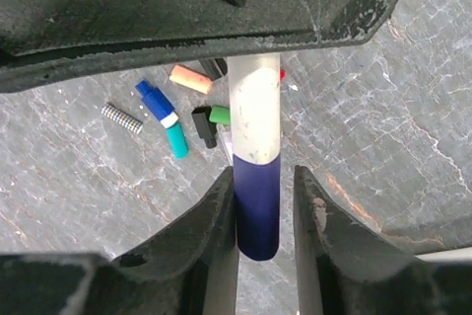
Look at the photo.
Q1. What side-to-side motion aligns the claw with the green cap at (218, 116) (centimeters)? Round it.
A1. left by 4cm

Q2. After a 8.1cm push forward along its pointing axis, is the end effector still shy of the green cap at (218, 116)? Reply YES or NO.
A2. YES

